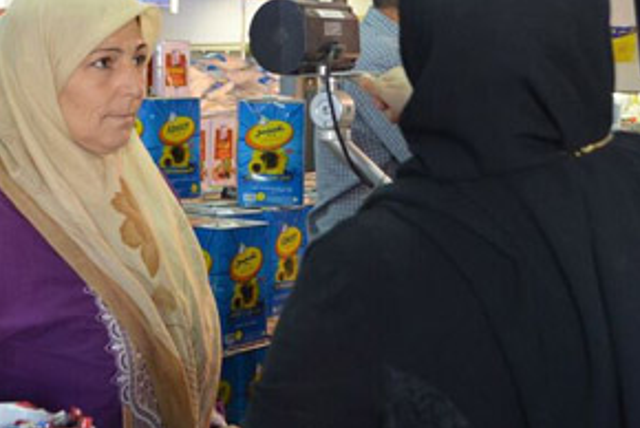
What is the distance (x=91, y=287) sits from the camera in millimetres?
2133

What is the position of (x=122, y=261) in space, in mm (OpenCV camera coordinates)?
(-331, 79, 2231)

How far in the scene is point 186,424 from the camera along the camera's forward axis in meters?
2.25

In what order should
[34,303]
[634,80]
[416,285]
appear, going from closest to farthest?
[416,285]
[34,303]
[634,80]

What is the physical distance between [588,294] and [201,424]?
1.32 metres

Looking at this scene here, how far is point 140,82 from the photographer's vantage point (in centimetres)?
228

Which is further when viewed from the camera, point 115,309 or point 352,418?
point 115,309

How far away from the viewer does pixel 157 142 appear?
3.68 metres

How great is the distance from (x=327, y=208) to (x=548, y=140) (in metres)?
2.05

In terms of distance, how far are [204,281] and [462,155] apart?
1399mm

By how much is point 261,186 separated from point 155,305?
4.36 feet

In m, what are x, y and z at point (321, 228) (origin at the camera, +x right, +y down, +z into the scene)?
(0.00, 0.03, 3.30)

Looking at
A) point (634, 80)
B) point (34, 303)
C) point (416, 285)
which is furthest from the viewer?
point (634, 80)

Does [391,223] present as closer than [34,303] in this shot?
Yes

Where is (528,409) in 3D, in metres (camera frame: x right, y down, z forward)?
(0.17, 0.16, 1.10)

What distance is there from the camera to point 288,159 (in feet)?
11.7

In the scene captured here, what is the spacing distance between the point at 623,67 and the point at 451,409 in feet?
15.5

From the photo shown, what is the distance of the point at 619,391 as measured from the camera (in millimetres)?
1131

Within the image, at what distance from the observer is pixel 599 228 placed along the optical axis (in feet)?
3.72

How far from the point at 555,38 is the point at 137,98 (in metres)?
1.29

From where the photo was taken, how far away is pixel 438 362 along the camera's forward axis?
3.62ft

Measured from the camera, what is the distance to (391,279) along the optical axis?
110 centimetres
